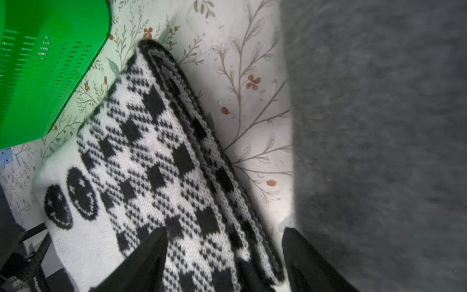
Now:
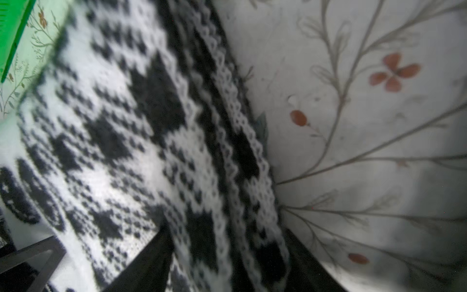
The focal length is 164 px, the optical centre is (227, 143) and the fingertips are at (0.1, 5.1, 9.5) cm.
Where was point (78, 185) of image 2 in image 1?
[113, 166]
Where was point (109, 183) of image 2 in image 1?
[130, 158]
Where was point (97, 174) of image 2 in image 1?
[124, 154]
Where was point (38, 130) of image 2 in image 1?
[92, 138]
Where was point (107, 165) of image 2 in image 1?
[129, 146]
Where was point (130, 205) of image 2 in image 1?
[139, 171]
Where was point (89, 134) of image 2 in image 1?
[122, 130]
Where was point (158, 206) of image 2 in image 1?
[155, 165]
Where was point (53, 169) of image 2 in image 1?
[98, 162]
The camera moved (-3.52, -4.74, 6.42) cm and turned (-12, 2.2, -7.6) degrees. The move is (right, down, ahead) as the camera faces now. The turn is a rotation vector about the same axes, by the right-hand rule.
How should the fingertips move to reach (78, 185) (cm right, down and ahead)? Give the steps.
In image 1: (113, 166)
Lens distortion: small
Without the rotation = (113, 166) rotated by (12, -2.2, 7.6) degrees = (103, 116)
Shift in y = 116 - 185 = -69 px
Pixels from centre = 116 - 143 = -27 px
Depth = (focal length * move down - pixels from centre * move ahead) / shift = (164 * (-4.74) - (-27) * 6.42) / (-69) = (-777.36 - (-173.34)) / (-69) = -604.02 / (-69) = 8.8 cm
Right of the camera: about -8.0 cm
Down from the camera: about 2.1 cm
Offset = (right, down, depth) - fingertips = (-8.0, 2.1, 8.8) - (0.1, 5.1, 9.5) = (-8.1, -3.0, -0.7) cm
Between the fingers? no
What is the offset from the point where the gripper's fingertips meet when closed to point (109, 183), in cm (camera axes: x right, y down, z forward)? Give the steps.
In image 1: (130, 158)
Lens distortion: small
Without the rotation = (130, 158) rotated by (12, -2.2, 7.6) degrees = (121, 110)
Shift in y = 110 - 183 = -73 px
Pixels from centre = 110 - 143 = -33 px
Depth = (focal length * move down - pixels from centre * move ahead) / shift = (164 * (-4.74) - (-33) * 6.42) / (-73) = (-777.36 - (-211.86)) / (-73) = -565.5 / (-73) = 7.7 cm
Right of the camera = (x - centre x) * depth / focal length = (109 - 227) * 7.7 / 164 = -5.5 cm
Down from the camera = (y - centre y) * depth / focal length = (183 - 143) * 7.7 / 164 = 1.9 cm
Offset = (right, down, depth) - fingertips = (-5.5, 1.9, 7.7) - (0.1, 5.1, 9.5) = (-5.6, -3.2, -1.8) cm
Between the fingers? no
